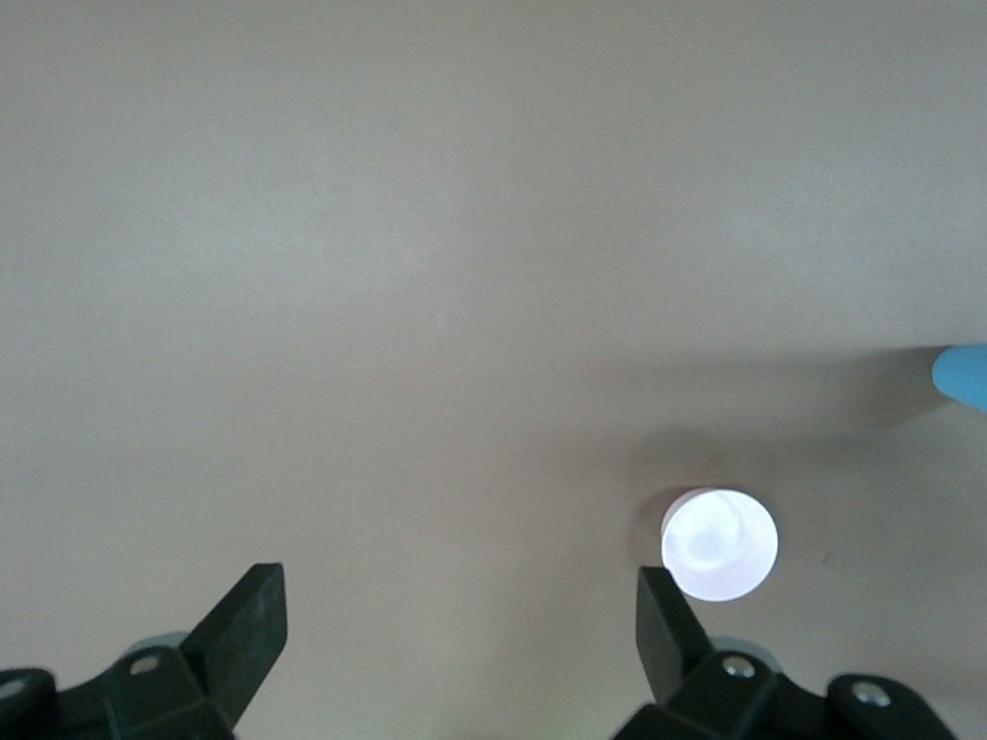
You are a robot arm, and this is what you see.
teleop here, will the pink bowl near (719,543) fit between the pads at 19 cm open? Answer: yes
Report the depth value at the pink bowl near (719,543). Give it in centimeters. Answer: 63.1 cm
